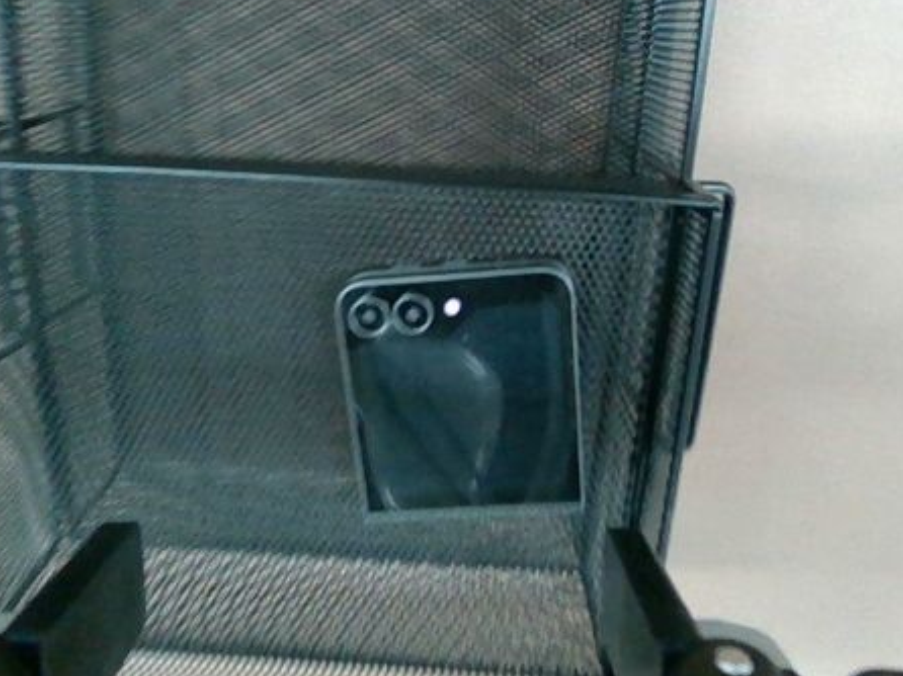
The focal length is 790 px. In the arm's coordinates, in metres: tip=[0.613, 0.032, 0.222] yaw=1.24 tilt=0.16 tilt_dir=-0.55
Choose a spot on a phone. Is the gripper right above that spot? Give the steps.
Phone: pixel (460, 375)
Where the gripper would land: (403, 384)
Offset right in the image ≈ 0.018 m
Offset up in the image ≈ 0.003 m
Image right, in the arm's axes = (cos(yaw), sin(yaw)) = (cos(1.24), sin(1.24)) = (0.325, 0.946)
Image up, in the arm's axes = (-sin(yaw), cos(yaw)) = (-0.946, 0.325)
Move = offset right × image right + offset up × image up = 0.018 × (0.325, 0.946) + 0.003 × (-0.946, 0.325) = (0.003, 0.018) m
Goal = tip + move = (0.613, 0.032) + (0.003, 0.018) = (0.616, 0.050) m
Length of the move = √(0.003² + 0.018²) = 0.018 m
Lined up (within 0.02 m)? 0.018 < 0.02, so yes
